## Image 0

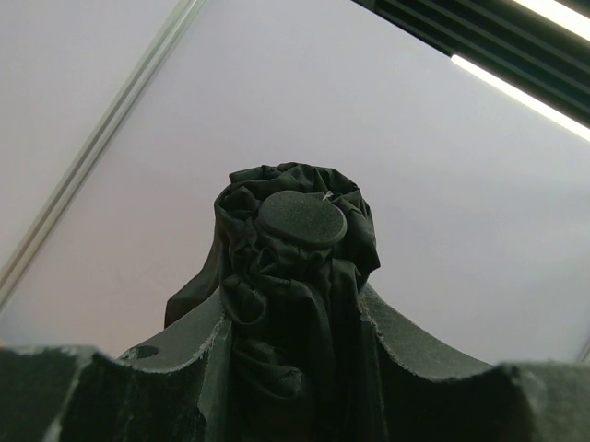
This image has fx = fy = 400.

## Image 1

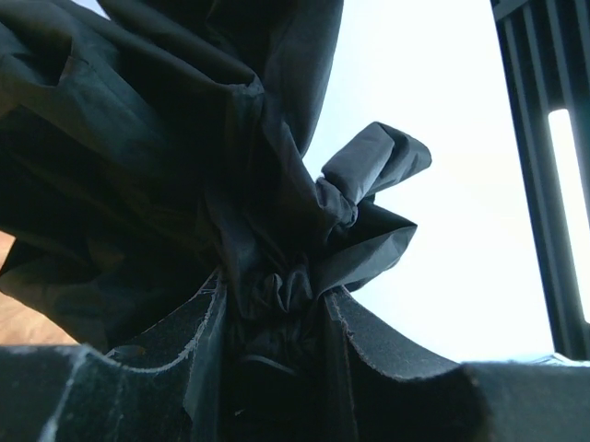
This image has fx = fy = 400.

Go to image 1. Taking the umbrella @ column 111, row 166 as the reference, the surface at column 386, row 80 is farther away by 26.6 in.
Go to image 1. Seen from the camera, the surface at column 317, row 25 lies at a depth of 5.4 in.
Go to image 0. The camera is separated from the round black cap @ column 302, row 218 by 4.2 in.
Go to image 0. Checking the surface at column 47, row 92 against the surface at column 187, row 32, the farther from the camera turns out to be the surface at column 187, row 32.
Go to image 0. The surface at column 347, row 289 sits 4.0 in from the camera.
